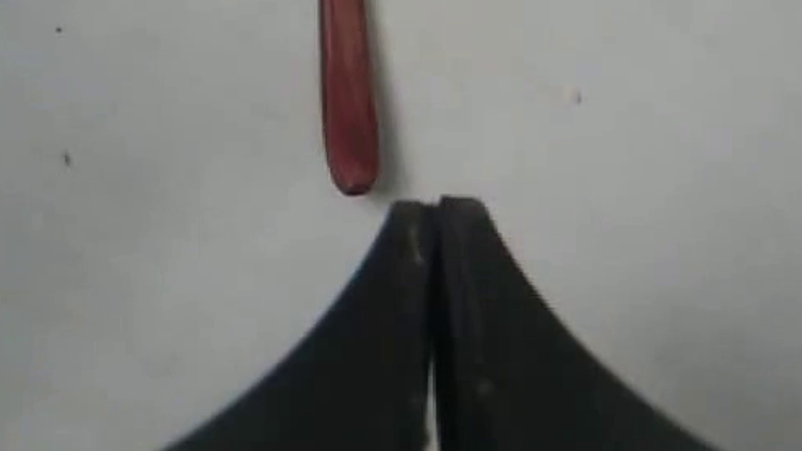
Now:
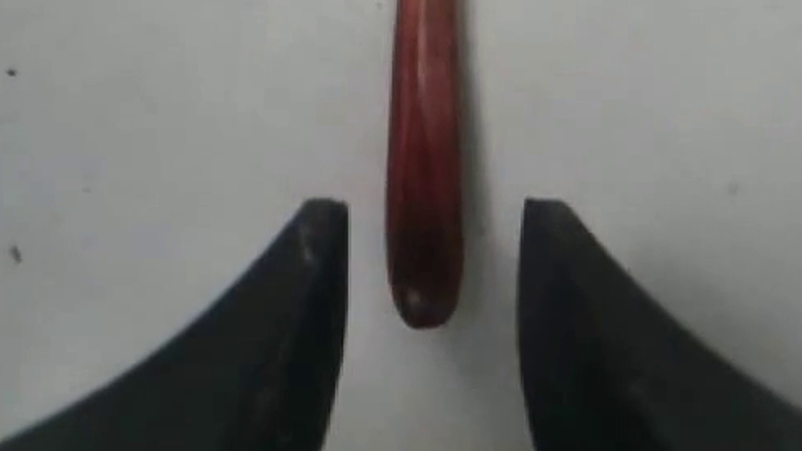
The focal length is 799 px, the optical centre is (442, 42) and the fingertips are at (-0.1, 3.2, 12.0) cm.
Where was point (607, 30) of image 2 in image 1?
out of view
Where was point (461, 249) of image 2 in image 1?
[376, 139]
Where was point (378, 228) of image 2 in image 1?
[317, 128]
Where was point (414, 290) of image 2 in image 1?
[345, 169]
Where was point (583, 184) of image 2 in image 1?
[467, 100]
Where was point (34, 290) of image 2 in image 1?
[80, 185]
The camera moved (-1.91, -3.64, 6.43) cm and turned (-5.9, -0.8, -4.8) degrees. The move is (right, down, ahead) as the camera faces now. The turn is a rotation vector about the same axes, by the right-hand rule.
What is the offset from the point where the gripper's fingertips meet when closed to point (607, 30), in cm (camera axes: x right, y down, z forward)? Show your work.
In image 1: out of view, so can't triangulate
Depth by eye ≈ 16.3 cm
Right of the camera = (x − centre x) × depth ÷ focal length = (607 − 442) × 16.3 ÷ 799 = 3.4 cm
Down from the camera = (y − centre y) × depth ÷ focal length = (30 − 42) × 16.3 ÷ 799 = -0.2 cm
From the fingertips = (right, down, depth) − fingertips = (3.4, -0.2, 16.3) − (-0.1, 3.2, 12.0) = (3.5, -3.4, 4.3) cm
Between the fingers? no
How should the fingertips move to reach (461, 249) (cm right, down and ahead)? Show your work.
In image 1: (376, 139)
Lens distortion: small
Corrected for the turn = (376, 139) rotated by (5.9, 0.8, 4.8) degrees = (383, 51)
Shift in y = 51 − 249 = -198 px
Pixels from centre = 51 − 42 = 9 px
Depth = (focal length × move down − pixels from centre × move ahead) ÷ shift = (799 × (-3.64) − 9 × 6.43) ÷ (-198) = (-2908.36 − 57.87) ÷ (-198) = -2966.23 ÷ (-198) = 15.0 cm
Right of the camera = (x − centre x) × depth ÷ focal length = (461 − 442) × 15.0 ÷ 799 = 0.4 cm
Down from the camera = (y − centre y) × depth ÷ focal length = (249 − 42) × 15.0 ÷ 799 = 3.9 cm
From the fingertips = (right, down, depth) − fingertips = (0.4, 3.9, 15.0) − (-0.1, 3.2, 12.0) = (0.5, 0.7, 3.0) cm
Between the fingers? no
